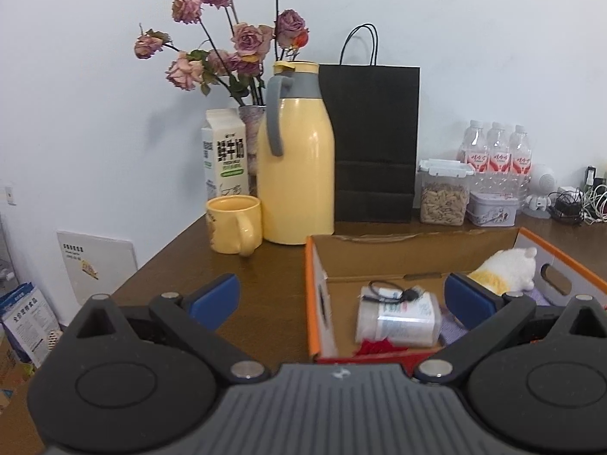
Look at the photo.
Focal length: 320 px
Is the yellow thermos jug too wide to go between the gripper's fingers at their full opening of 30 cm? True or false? false
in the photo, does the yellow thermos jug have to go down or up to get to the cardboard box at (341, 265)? down
